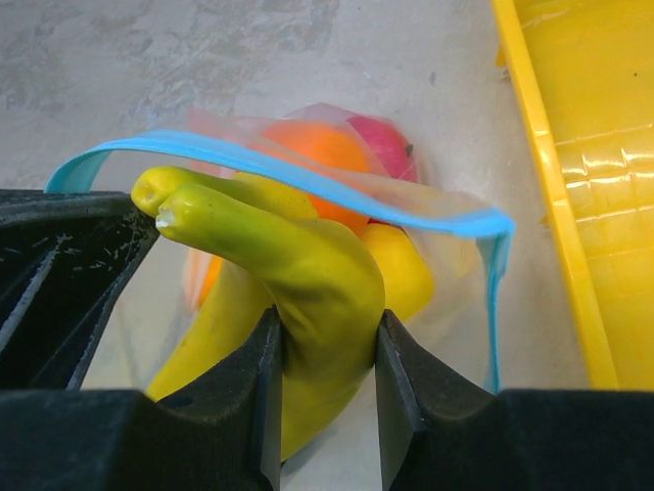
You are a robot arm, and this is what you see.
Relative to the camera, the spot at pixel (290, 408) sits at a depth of 14 centimetres.
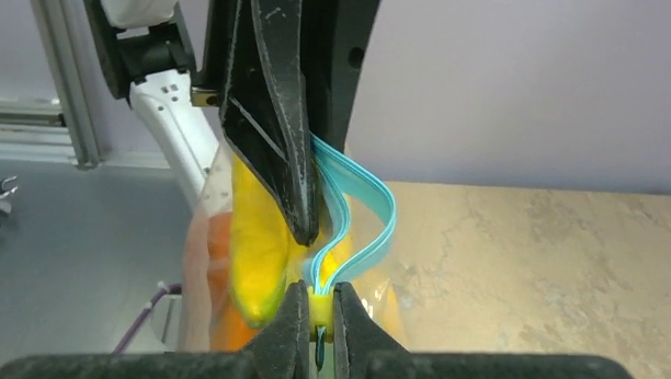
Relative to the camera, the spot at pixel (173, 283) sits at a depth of 57 centimetres.
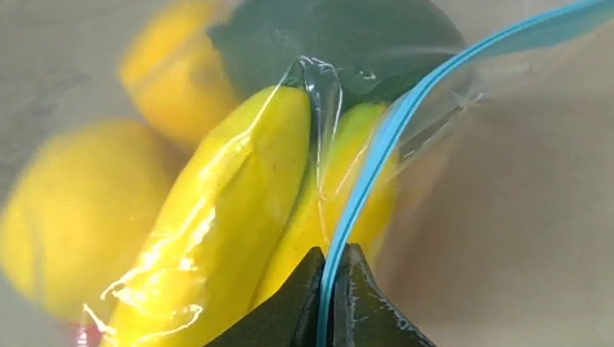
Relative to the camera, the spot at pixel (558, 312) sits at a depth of 24 centimetres.
